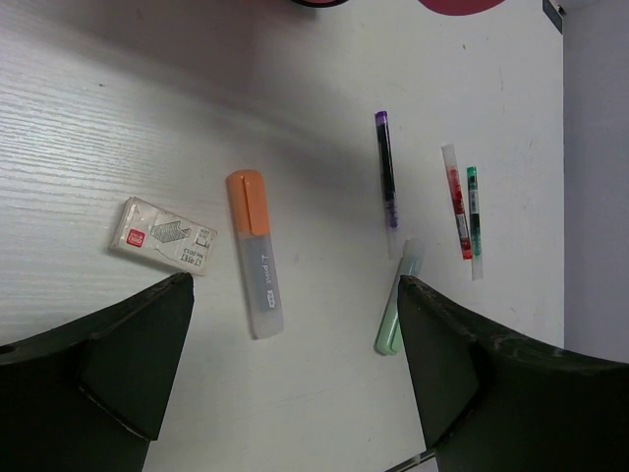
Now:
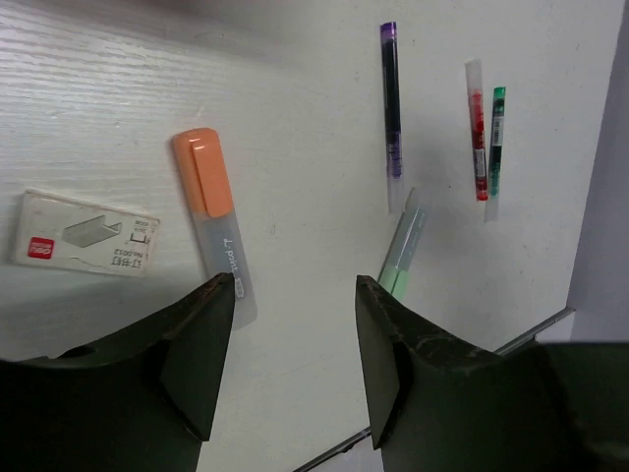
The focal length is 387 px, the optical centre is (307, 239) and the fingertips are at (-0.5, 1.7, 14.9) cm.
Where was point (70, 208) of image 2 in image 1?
[158, 212]
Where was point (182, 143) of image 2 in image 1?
[235, 178]
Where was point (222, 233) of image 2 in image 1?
[260, 250]
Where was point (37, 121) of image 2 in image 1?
[141, 153]
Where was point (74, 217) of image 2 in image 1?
[159, 219]
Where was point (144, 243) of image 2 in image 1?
[205, 247]
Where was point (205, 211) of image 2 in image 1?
[250, 230]
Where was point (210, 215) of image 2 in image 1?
[253, 234]
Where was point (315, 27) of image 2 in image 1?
[329, 110]
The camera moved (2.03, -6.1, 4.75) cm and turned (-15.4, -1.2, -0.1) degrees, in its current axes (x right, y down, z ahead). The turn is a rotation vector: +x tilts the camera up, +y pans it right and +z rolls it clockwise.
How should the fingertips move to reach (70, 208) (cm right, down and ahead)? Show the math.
In image 1: (158, 212)
Lens distortion: small
With the camera's turn undone = (158, 212) rotated by (15.4, 1.2, 0.1) degrees = (159, 103)
Shift in y = 103 - 208 = -105 px
Pixels from centre = 103 - 239 = -136 px
Depth = (focal length × move down - pixels from centre × move ahead) / shift = (387 × (-6.1) - (-136) × 4.75) / (-105) = (-2360.7 - (-646)) / (-105) = -1714.7 / (-105) = 16.3 cm
Right of the camera = (x - centre x) × depth / focal length = (70 - 307) × 16.3 / 387 = -10.0 cm
Down from the camera = (y - centre y) × depth / focal length = (208 - 239) × 16.3 / 387 = -1.3 cm
Offset = (right, down, depth) - fingertips = (-10.0, -1.3, 16.3) - (-0.5, 1.7, 14.9) = (-9.5, -3.0, 1.4) cm
If I closed now, would that point be between the fingertips? no
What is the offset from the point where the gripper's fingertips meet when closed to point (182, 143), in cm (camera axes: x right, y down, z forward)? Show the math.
In image 1: (235, 178)
Lens distortion: small
With the camera's turn undone = (235, 178) rotated by (15.4, 1.2, 0.1) degrees = (238, 64)
Shift in y = 64 - 143 = -79 px
Pixels from centre = 64 - 239 = -175 px
Depth = (focal length × move down - pixels from centre × move ahead) / shift = (387 × (-6.1) - (-175) × 4.75) / (-79) = (-2360.7 - (-831.25)) / (-79) = -1529.45 / (-79) = 19.4 cm
Right of the camera = (x - centre x) × depth / focal length = (182 - 307) × 19.4 / 387 = -6.3 cm
Down from the camera = (y - centre y) × depth / focal length = (143 - 239) × 19.4 / 387 = -4.8 cm
Offset = (right, down, depth) - fingertips = (-6.3, -4.8, 19.4) - (-0.5, 1.7, 14.9) = (-5.8, -6.5, 4.5) cm
If I closed now, would that point be between the fingertips? no
